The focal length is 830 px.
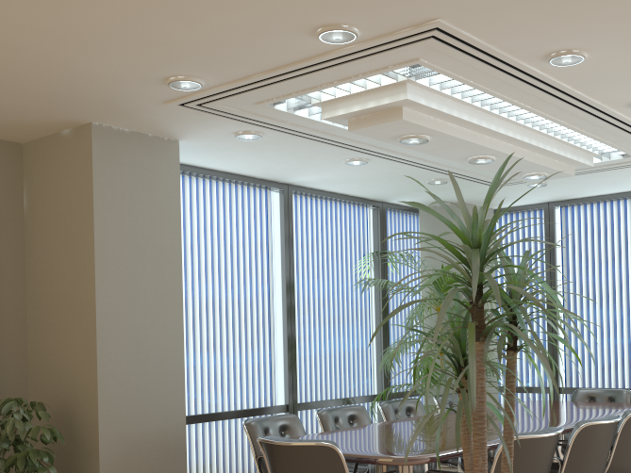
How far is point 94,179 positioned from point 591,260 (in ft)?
19.9

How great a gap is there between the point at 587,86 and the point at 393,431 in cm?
272

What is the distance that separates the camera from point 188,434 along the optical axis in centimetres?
755

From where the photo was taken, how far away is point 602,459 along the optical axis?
536cm

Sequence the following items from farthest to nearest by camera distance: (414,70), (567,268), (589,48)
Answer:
(567,268) → (414,70) → (589,48)

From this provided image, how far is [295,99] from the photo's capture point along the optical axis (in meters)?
5.93

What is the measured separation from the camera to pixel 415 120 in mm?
5635

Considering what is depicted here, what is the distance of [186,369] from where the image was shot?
299 inches

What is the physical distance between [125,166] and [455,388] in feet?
13.6

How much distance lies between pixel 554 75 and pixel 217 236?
386 centimetres

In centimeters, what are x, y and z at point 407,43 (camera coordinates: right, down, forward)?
(51, -104, 466)

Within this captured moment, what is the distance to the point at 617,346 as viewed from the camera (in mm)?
9507

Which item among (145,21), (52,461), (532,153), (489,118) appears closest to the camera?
(145,21)

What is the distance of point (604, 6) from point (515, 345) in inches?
81.9

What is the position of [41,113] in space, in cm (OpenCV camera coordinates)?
(-188, -83, 599)

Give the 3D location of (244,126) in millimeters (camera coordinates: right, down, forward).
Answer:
(-523, -810, 6401)

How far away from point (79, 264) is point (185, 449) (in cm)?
165

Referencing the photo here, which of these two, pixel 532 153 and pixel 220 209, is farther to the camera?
pixel 220 209

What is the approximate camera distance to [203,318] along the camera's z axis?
778 centimetres

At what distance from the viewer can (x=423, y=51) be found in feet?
15.8

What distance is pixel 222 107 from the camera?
5841 mm

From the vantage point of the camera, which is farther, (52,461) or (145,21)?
(52,461)

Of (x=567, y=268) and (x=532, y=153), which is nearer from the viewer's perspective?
(x=532, y=153)
